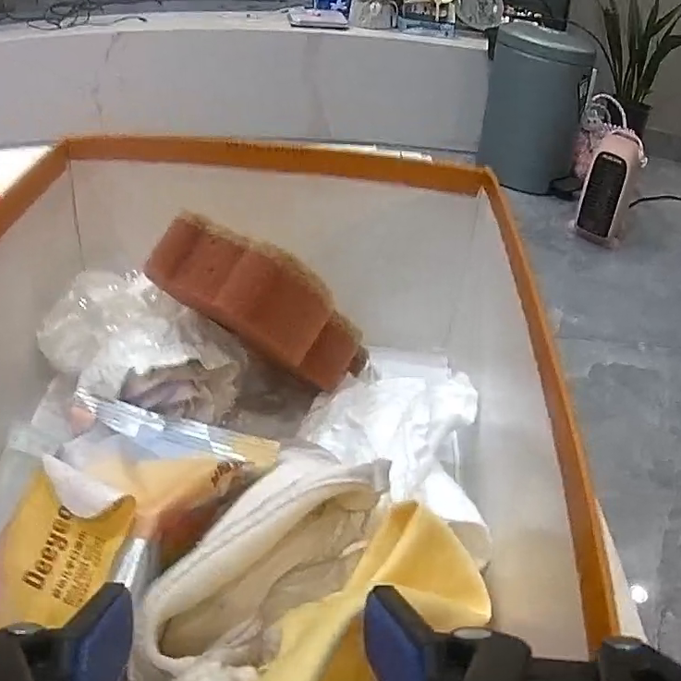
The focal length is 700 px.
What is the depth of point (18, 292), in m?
0.28
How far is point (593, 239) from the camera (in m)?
1.33
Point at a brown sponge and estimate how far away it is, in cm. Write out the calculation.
Pixel: (253, 288)
Edge pixels: (239, 336), (292, 255)
Apparent size = sqrt((292 - 239)^2 + (336 - 255)^2) = 97 px
Physical size ≈ 3.4 cm
Depth = focal length * physical size / apparent size = 700 * 3.4 / 97 = 24.5 cm
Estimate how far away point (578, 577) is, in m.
0.15
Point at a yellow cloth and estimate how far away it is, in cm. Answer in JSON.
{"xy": [418, 560], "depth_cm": 15.9}
